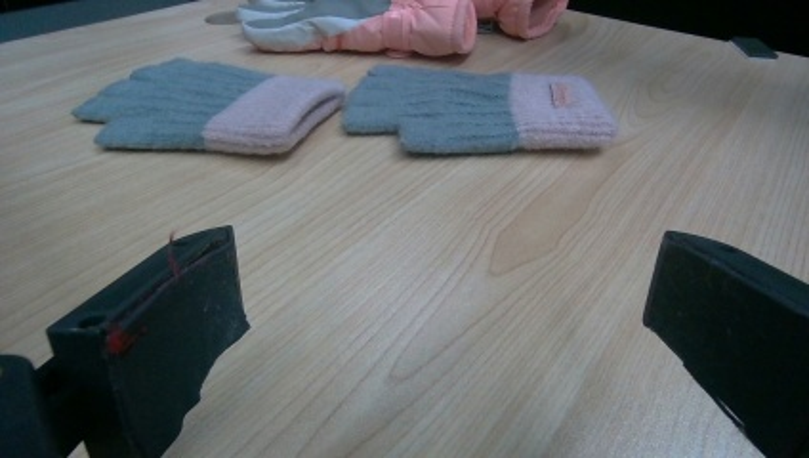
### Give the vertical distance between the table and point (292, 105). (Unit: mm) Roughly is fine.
18

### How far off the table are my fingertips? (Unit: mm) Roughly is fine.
43

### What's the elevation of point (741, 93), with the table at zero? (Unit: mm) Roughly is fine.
0

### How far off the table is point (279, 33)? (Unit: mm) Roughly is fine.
18

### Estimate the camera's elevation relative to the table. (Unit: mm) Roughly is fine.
125

